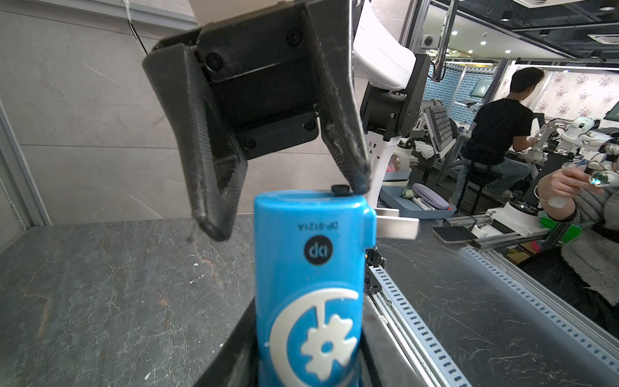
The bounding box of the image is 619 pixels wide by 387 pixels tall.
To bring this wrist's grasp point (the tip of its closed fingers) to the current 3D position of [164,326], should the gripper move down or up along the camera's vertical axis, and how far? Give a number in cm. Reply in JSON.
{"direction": "down", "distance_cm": 18.9}

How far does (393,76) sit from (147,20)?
1.742 feet

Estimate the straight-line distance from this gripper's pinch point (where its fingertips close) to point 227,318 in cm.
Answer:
40.7

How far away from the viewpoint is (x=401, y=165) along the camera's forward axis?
971mm

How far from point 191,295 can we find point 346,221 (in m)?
0.504

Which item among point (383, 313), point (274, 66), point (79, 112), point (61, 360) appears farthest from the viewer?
point (79, 112)

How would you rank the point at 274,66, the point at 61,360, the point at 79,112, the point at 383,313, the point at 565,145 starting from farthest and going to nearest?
the point at 565,145, the point at 79,112, the point at 383,313, the point at 61,360, the point at 274,66

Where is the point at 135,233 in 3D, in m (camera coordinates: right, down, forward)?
(-0.456, 0.120, 0.568)

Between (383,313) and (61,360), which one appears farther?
(383,313)

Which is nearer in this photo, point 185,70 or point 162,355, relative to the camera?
point 185,70

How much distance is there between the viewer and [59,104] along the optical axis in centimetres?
49.1

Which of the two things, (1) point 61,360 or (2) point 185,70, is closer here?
(2) point 185,70

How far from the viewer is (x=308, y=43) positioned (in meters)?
0.088

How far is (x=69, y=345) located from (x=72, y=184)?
15.72 inches

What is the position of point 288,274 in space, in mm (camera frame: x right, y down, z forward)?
(-6, 24, 61)

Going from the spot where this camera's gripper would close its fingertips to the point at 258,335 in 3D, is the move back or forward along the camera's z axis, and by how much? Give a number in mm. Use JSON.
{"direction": "back", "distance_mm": 29}

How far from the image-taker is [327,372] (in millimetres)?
64

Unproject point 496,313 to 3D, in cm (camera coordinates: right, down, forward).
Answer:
(45.4, 29.3, 52.3)

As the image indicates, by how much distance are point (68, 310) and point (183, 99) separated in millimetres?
543

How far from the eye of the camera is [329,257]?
0.061 metres

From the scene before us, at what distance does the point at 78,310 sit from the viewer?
39.1 centimetres

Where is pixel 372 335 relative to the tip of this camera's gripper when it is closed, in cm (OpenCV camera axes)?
(2.2, -0.1, -1.9)

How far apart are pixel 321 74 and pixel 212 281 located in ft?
1.694

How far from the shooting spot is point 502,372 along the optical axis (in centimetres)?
41.0

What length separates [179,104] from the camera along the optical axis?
0.281 feet

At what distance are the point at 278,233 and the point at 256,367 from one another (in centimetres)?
4.6

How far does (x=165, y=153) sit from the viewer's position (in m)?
0.607
